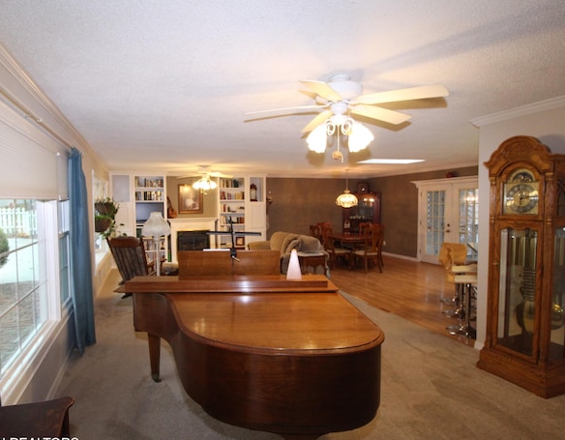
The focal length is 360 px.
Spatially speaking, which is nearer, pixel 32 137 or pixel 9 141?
pixel 9 141

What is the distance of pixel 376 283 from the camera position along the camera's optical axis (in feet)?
21.3

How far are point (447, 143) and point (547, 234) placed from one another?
7.65ft

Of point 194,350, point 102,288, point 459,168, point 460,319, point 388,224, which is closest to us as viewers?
point 194,350

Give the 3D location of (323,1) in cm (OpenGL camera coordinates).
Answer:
(16, 84, -139)

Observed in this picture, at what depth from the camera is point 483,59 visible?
1973mm

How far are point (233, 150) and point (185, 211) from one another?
4396mm

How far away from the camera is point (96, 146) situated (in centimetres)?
481

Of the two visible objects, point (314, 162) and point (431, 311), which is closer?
point (431, 311)

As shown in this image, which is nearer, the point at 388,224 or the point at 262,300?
the point at 262,300

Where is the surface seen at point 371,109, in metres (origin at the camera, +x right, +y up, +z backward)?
(0.49, 0.61, -2.00)

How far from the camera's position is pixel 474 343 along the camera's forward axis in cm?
368

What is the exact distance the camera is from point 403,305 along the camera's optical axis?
5.19m

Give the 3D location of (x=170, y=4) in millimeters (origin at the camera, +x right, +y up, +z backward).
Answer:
(-434, 840, -1428)

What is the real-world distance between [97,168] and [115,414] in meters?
4.54

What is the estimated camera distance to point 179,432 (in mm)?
2340

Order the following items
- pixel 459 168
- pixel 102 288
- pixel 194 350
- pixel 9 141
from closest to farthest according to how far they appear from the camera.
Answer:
1. pixel 194 350
2. pixel 9 141
3. pixel 102 288
4. pixel 459 168

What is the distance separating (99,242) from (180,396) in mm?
5124

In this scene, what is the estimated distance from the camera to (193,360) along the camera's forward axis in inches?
66.8

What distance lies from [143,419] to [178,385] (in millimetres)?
485

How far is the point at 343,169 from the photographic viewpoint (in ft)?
26.8

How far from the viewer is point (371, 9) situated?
1.45 m

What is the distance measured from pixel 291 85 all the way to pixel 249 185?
687 cm
